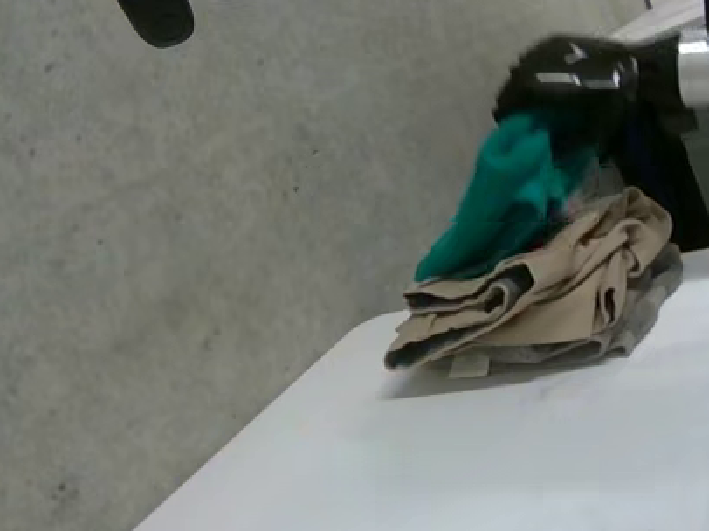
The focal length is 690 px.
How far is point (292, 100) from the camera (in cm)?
97.9
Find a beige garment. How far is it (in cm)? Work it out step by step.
Pixel: (619, 233)
Endpoints: (386, 364), (670, 234)
Apparent size = √((670 - 386)² + (364 - 234)²) = 312 px
Real size ≈ 29.4 cm
Depth = focal length × real size / apparent size = 690 × 29.4 / 312 = 65.0 cm
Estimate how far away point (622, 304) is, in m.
0.56
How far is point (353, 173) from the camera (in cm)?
104.6
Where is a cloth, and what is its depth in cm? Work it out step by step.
Pixel: (523, 184)
Endpoints: (468, 276), (551, 133)
Apparent size = √((551 - 468)² + (276 - 133)²) = 165 px
Real size ≈ 14.8 cm
Depth = focal length × real size / apparent size = 690 × 14.8 / 165 = 61.9 cm
